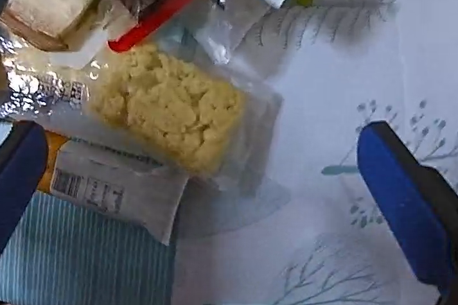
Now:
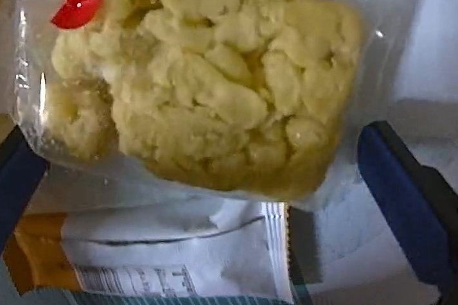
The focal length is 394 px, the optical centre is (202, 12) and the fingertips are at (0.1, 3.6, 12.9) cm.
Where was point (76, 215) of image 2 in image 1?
[77, 141]
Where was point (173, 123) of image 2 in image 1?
[155, 111]
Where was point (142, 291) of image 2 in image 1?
[88, 198]
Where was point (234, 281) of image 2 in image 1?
[145, 209]
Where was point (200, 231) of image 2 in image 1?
[143, 171]
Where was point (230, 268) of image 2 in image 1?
[146, 199]
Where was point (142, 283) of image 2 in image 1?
[92, 193]
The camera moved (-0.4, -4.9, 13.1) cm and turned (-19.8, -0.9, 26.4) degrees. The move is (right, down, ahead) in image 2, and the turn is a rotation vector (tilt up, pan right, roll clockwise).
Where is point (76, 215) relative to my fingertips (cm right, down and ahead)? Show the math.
In image 1: (77, 141)
Lens distortion: large, but it has little effect on this depth
Corrected for the turn = (77, 141) rotated by (19.8, 0.9, -26.4) degrees = (128, 42)
Disparity in y = 42 − 215 = -173 px
Pixels from centre = 42 − 12 = 30 px
Depth = (focal length × move down − pixels from centre × move ahead) ÷ disparity = (394 × (-4.9) − 30 × 13.1) ÷ (-173) = (-1930.6 − 393) ÷ (-173) = -2323.6 ÷ (-173) = 13.4 cm
Right of the camera ≈ -4.9 cm
Down from the camera ≈ 7.9 cm
Offset = (right, down, depth) − fingertips = (-4.9, 7.9, 13.4) − (0.1, 3.6, 12.9) = (-5.0, 4.3, 0.5) cm
If I closed now, would that point be between the fingertips? no
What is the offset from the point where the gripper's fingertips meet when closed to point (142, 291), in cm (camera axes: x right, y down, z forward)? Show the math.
In image 1: (88, 198)
Lens distortion: too large to triangulate
Estimated depth ≈ 12.0 cm
Right of the camera ≈ -2.3 cm
Down from the camera ≈ 10.5 cm
Offset = (right, down, depth) − fingertips = (-2.3, 10.5, 12.0) − (0.1, 3.6, 12.9) = (-2.4, 6.9, -0.9) cm
If I closed now, would that point be between the fingertips? no
